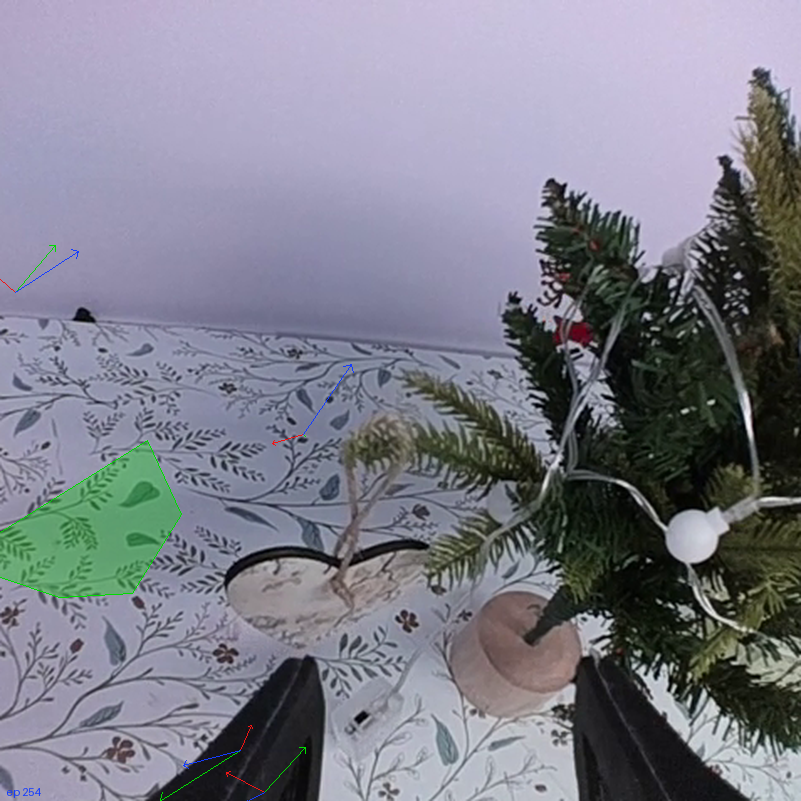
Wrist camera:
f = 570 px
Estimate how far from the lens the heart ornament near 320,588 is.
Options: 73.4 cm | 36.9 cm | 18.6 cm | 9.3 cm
18.6 cm
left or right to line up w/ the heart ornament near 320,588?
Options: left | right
left
